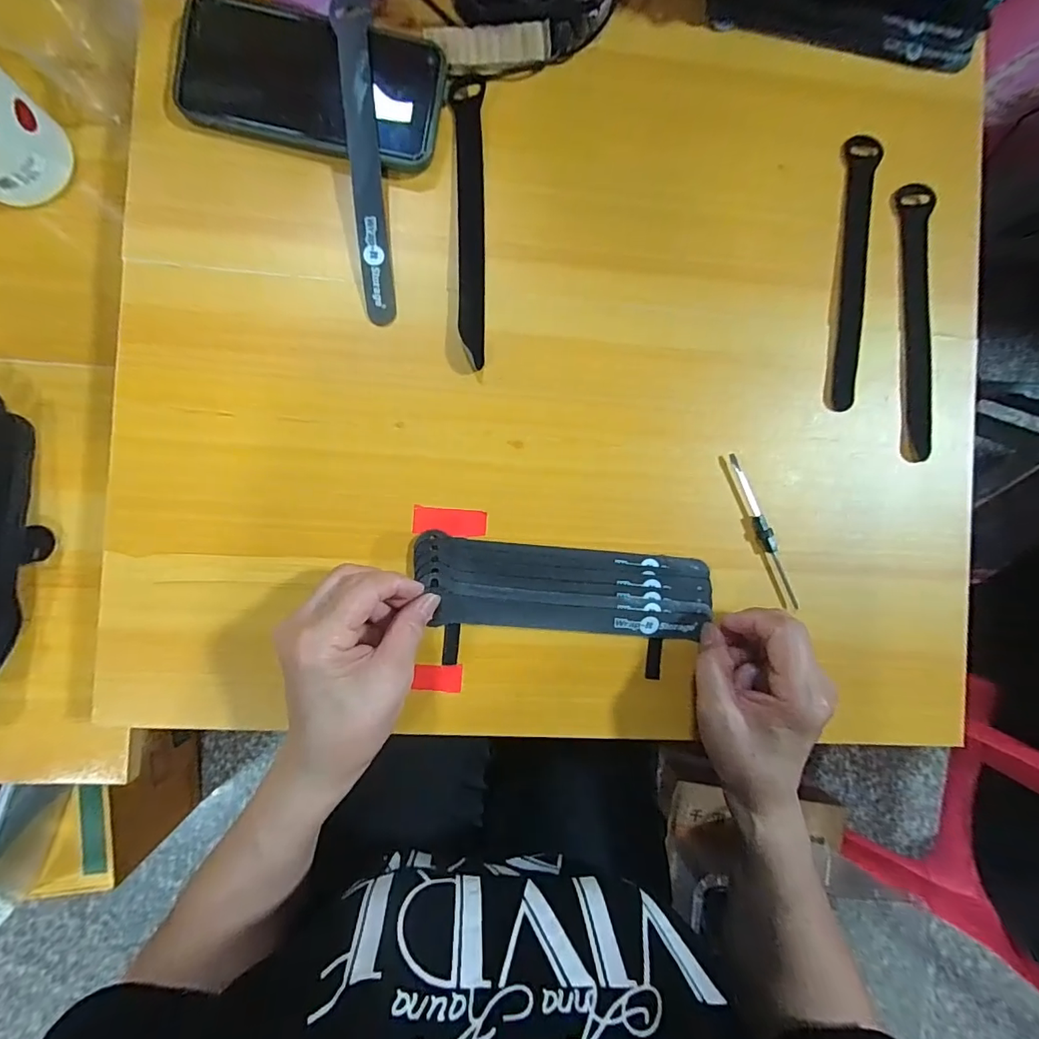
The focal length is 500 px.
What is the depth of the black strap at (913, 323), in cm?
35.6
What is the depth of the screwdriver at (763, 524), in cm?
34.3
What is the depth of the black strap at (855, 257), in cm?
34.9
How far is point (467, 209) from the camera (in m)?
0.329
